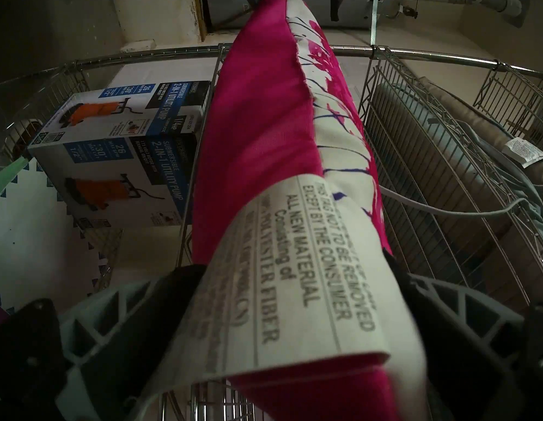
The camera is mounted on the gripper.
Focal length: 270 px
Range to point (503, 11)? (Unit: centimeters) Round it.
~154cm
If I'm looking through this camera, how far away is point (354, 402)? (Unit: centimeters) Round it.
~6cm
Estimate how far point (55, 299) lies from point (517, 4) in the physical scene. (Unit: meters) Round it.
~3.16m
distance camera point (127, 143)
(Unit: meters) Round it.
~0.43m
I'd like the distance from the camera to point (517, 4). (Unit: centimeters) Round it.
~144cm
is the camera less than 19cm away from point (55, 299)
no
